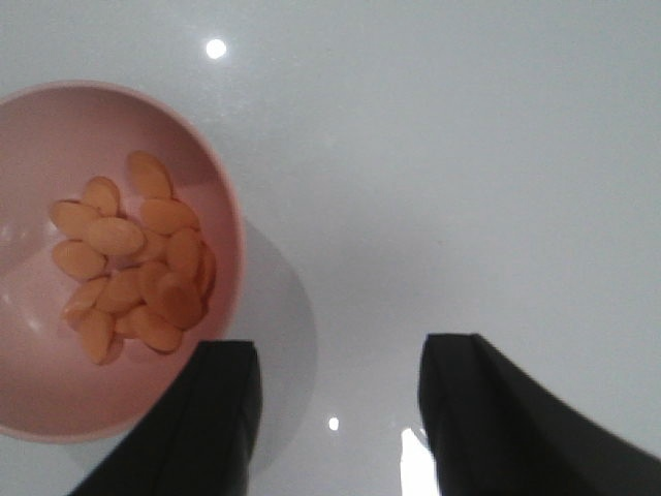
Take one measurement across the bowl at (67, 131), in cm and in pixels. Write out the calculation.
Real size ≈ 12.9 cm
Edges: (122, 87), (122, 429)
Size in the image = 429 - 87 = 342 px
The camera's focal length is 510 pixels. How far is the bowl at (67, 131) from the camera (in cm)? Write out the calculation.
Depth = focal length × real size / size in the image = 510 × 12.9 / 342 = 19.2 cm
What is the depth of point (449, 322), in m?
0.239
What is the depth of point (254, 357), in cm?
10.7
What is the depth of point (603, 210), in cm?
24.4
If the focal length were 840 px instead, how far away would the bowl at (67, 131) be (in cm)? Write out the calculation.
Depth = focal length × real size / size in the image = 840 × 12.9 / 342 = 31.7 cm
